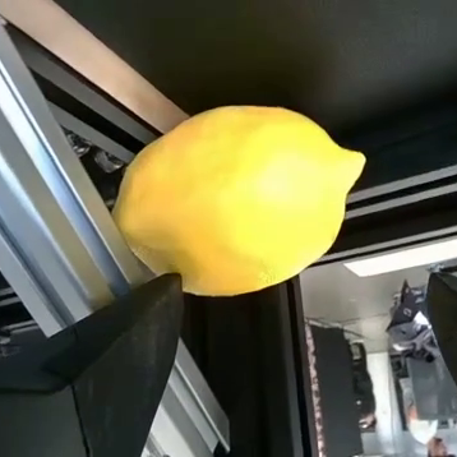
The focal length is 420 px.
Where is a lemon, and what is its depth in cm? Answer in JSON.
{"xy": [230, 208], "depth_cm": 9.8}
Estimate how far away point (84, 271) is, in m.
0.091
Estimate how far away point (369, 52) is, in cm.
11.1
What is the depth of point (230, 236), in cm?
10.1
